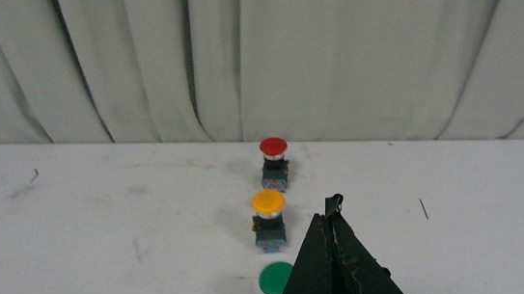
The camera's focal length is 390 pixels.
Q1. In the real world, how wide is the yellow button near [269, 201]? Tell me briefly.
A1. I'd put it at 3.7 centimeters.

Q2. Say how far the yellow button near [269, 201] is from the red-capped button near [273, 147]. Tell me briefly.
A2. Straight line: 11.2 centimeters.

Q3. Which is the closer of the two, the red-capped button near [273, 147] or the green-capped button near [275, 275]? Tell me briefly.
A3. the green-capped button

